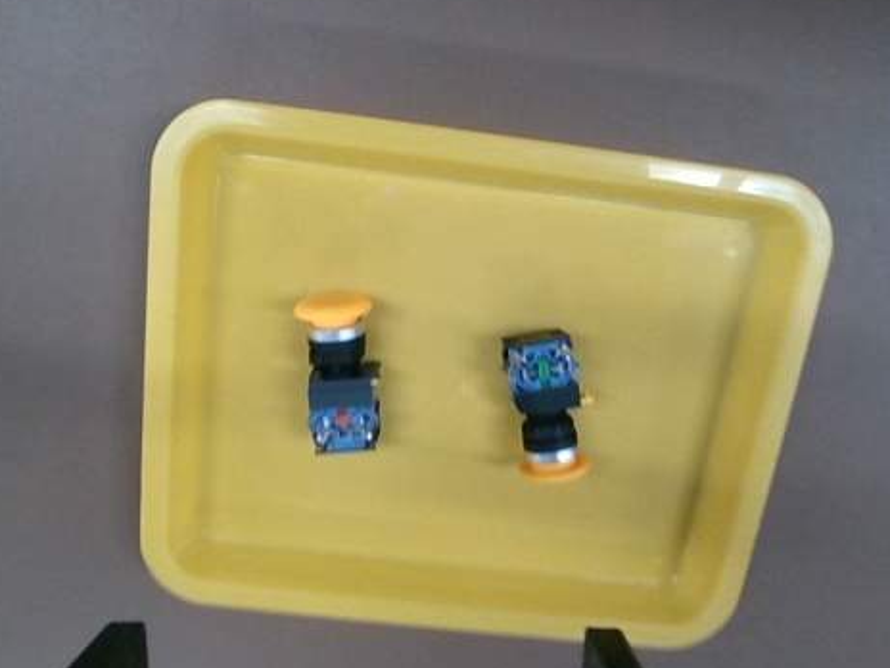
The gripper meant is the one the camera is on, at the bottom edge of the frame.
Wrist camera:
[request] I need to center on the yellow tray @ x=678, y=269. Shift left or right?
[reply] right
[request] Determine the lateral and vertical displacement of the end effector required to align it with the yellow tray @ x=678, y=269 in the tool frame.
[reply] 150mm right; 88mm up
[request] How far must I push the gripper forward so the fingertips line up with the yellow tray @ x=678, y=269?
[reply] 243mm
